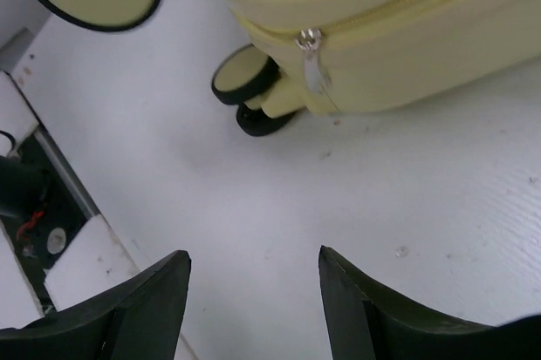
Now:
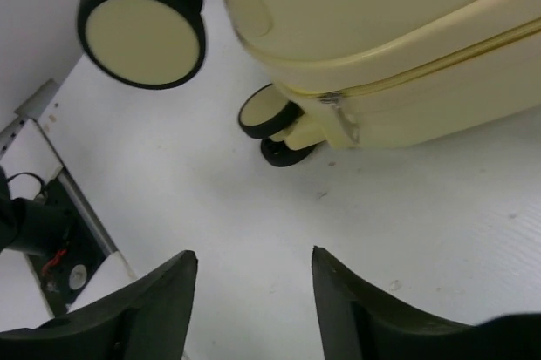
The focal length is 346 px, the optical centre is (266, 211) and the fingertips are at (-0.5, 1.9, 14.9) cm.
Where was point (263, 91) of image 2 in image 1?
[242, 53]
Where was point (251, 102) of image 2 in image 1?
[227, 65]
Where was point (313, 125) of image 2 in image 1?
[292, 88]
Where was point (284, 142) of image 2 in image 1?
[261, 110]
